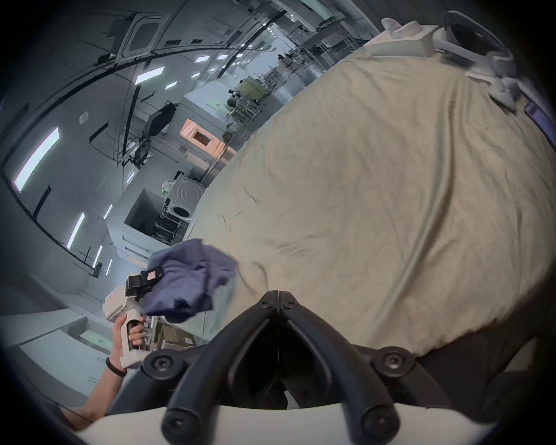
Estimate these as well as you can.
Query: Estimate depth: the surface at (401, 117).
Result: 207 millimetres
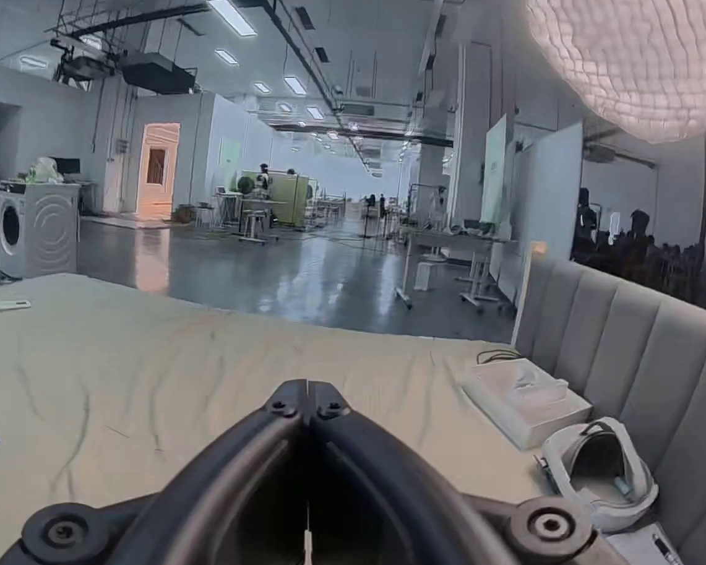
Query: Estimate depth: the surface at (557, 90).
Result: 5537 millimetres
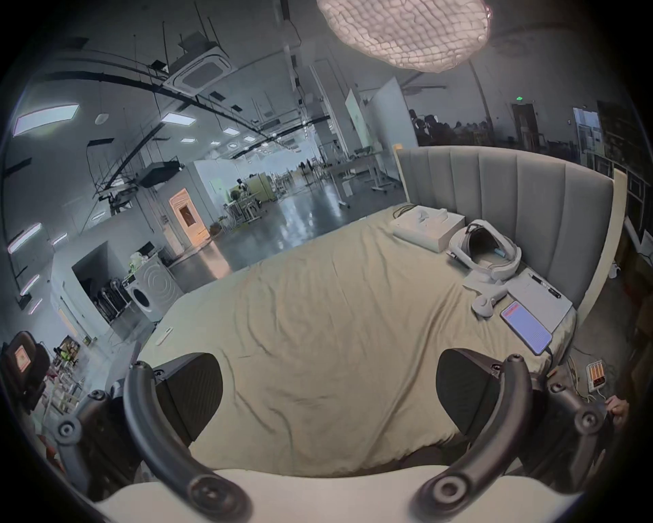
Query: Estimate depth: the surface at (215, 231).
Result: 6207 millimetres
